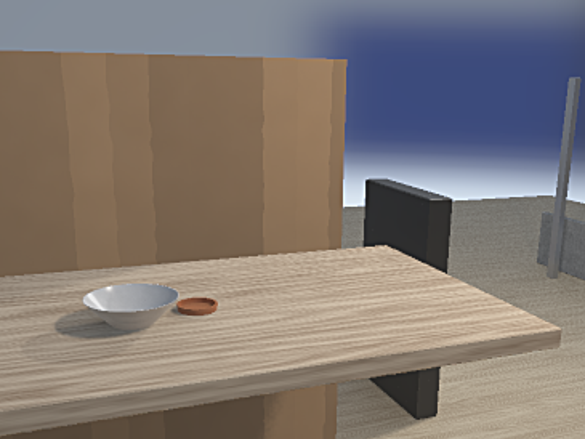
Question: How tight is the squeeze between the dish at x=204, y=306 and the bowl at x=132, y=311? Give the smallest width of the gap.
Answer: approximately 23mm

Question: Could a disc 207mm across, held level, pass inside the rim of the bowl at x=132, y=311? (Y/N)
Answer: N

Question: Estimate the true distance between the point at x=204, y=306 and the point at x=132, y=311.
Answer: approximately 150mm

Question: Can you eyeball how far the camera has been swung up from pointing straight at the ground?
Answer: approximately 79 deg

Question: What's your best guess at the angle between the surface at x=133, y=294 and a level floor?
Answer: approximately 48 deg

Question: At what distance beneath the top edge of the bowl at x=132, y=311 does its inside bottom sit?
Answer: approximately 31mm

